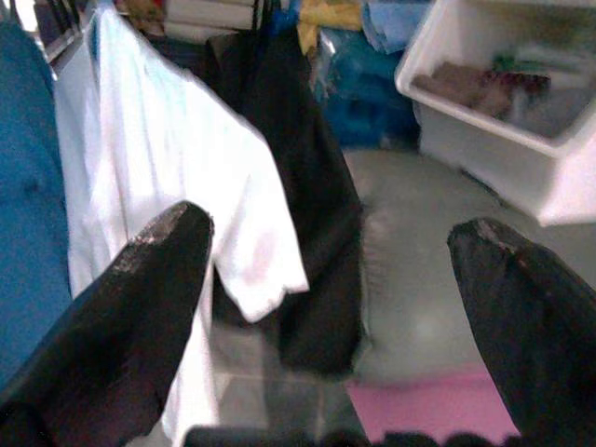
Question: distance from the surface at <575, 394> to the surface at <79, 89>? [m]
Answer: 0.484 m

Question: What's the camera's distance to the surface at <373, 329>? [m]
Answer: 0.464 m

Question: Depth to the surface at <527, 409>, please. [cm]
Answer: 7.2 cm

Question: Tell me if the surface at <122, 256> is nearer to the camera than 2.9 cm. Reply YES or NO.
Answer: NO

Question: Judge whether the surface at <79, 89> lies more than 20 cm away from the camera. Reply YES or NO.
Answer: YES

